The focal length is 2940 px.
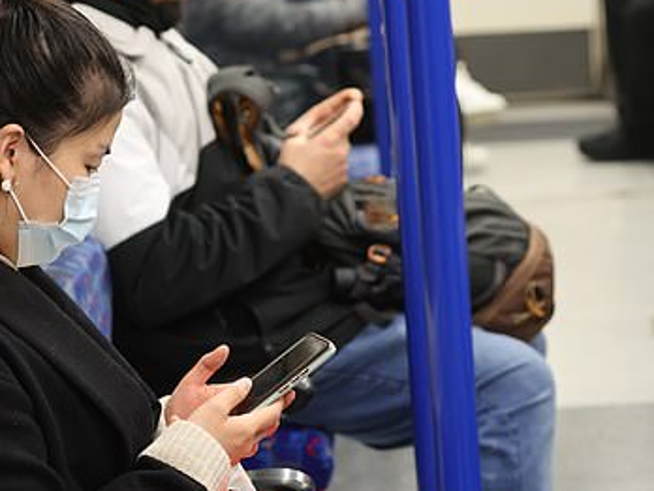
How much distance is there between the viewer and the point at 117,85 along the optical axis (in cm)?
341

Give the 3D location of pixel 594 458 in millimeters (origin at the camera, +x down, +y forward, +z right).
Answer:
(505, 7005, 636)

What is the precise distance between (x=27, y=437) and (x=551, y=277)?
2.58 meters

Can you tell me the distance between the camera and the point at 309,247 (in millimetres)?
5238

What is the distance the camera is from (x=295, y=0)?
33.1ft

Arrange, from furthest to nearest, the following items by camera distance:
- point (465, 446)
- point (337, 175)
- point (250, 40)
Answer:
point (250, 40), point (337, 175), point (465, 446)

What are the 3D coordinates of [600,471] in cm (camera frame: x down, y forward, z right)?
(52, 685, 63)

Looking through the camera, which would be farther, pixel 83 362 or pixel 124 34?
pixel 124 34

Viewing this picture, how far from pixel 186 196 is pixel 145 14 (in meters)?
0.33

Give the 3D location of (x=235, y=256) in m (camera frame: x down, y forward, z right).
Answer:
(0.02, 4.91, -0.15)

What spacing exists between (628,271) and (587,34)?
490 cm

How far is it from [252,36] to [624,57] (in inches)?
141

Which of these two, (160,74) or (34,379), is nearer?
(34,379)

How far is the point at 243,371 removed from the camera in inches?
201

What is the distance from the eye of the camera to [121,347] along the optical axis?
199 inches

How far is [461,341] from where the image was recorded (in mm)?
2974

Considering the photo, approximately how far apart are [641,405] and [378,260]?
2.52 metres

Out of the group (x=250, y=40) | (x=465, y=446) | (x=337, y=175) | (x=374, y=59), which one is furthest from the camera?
(x=250, y=40)

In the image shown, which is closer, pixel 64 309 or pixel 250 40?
pixel 64 309

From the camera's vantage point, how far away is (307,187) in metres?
5.01

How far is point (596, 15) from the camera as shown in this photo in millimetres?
14432

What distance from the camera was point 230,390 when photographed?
341cm

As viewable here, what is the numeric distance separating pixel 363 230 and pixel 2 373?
2.17 meters
